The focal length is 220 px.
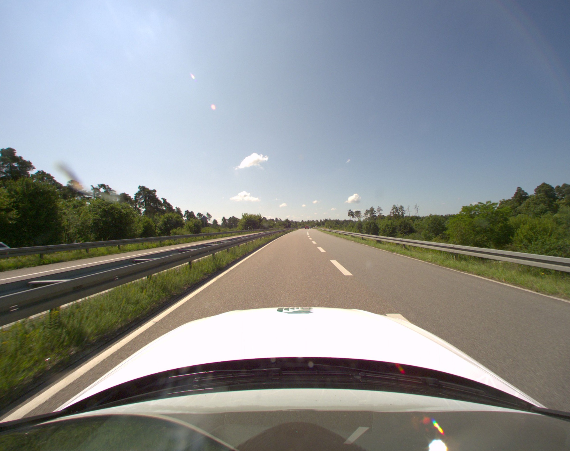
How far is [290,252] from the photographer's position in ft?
42.2

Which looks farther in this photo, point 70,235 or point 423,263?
point 70,235

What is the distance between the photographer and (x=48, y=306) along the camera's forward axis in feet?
8.99

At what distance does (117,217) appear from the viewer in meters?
36.2

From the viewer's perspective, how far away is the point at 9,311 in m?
2.42

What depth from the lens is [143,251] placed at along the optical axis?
13.6 metres

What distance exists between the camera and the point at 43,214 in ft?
79.4

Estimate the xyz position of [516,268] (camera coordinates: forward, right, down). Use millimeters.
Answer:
(5942, 6485, 1185)

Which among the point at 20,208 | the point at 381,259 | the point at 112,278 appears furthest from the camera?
the point at 20,208

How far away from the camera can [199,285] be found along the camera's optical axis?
591 cm

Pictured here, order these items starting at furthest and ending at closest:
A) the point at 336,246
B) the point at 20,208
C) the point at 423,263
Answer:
1. the point at 20,208
2. the point at 336,246
3. the point at 423,263

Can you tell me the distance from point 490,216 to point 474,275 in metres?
47.1

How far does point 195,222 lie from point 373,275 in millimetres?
79137

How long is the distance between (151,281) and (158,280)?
0.17 metres

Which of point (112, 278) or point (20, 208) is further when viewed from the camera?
point (20, 208)

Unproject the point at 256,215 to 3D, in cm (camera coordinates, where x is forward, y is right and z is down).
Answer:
(6438, -846, -285)

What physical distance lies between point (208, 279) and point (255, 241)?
10.9 m

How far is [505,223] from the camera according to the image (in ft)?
123

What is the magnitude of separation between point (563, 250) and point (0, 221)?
1968 inches

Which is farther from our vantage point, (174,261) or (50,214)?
(50,214)

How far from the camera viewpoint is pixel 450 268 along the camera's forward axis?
752 cm

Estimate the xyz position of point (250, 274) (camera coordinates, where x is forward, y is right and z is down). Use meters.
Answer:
(6.98, -1.08, 1.54)

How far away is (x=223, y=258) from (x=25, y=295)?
5.50 metres
